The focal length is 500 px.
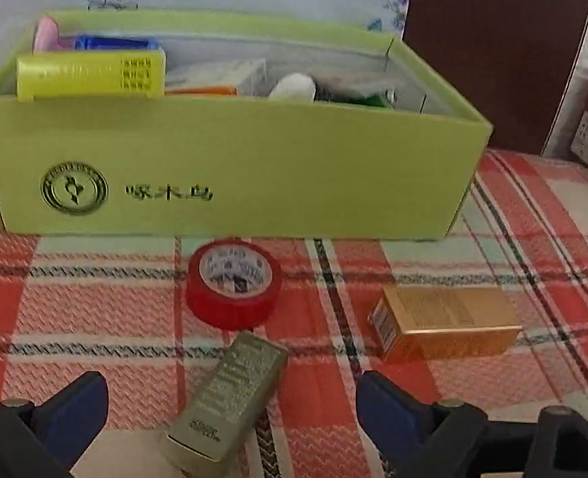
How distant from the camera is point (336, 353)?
240 mm

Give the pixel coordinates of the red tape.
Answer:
(235, 283)

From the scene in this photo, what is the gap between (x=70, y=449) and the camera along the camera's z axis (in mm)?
101

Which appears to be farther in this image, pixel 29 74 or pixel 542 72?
pixel 542 72

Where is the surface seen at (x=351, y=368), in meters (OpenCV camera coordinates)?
(0.028, 0.062, 0.234)

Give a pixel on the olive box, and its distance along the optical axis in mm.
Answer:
[226,417], 175 mm

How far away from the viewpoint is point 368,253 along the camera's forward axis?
30.3 centimetres

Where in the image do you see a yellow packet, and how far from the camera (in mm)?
(90, 73), 193 mm

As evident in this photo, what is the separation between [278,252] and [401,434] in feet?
0.607

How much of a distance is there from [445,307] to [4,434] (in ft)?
0.712

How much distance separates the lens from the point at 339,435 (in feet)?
0.667

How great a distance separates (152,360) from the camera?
0.214 meters

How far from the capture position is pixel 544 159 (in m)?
0.488

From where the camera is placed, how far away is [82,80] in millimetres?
193

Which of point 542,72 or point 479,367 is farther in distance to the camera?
point 542,72

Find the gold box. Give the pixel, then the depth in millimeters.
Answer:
[446,323], 239 millimeters

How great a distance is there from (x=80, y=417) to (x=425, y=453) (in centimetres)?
8.1

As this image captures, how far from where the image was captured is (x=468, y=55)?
417 mm

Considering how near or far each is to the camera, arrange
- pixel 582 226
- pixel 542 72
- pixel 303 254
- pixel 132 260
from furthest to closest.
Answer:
pixel 542 72 > pixel 582 226 > pixel 303 254 > pixel 132 260

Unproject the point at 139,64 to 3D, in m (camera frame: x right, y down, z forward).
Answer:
(-0.064, -0.075, 0.197)

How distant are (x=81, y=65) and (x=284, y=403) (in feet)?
0.561
